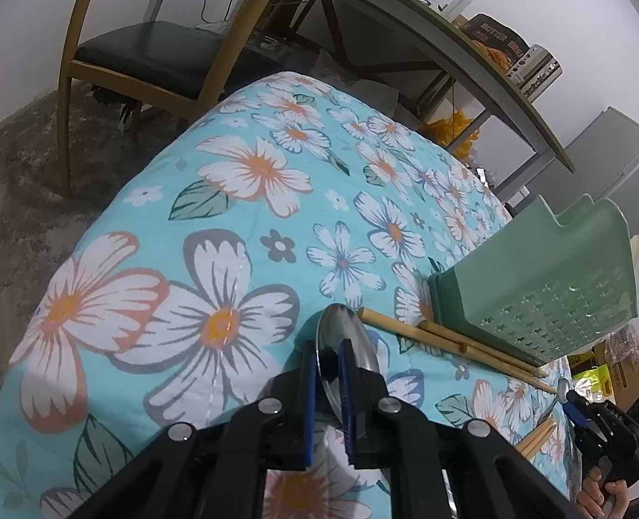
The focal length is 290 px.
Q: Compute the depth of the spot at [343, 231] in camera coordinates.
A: about 171 millimetres
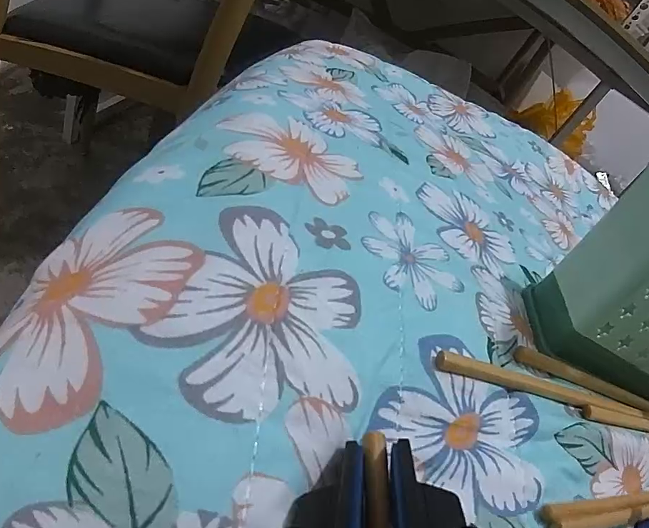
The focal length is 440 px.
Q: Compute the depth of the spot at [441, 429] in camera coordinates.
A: about 130 millimetres
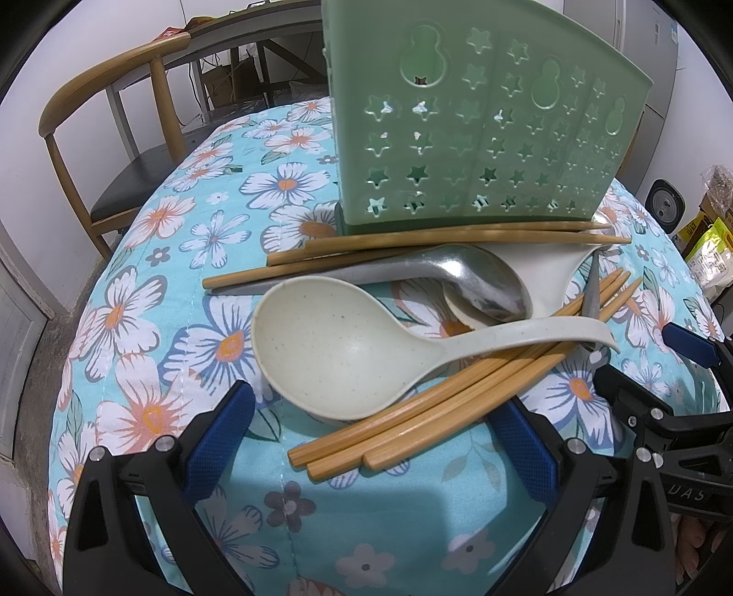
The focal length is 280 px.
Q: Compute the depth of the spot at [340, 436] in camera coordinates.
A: about 84 millimetres
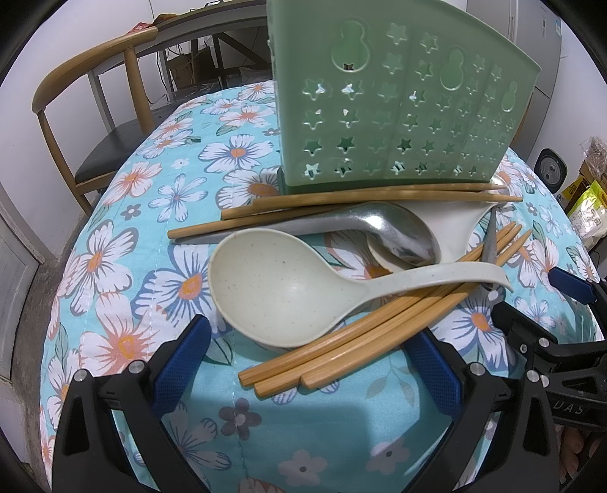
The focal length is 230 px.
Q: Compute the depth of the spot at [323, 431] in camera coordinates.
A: about 74 millimetres
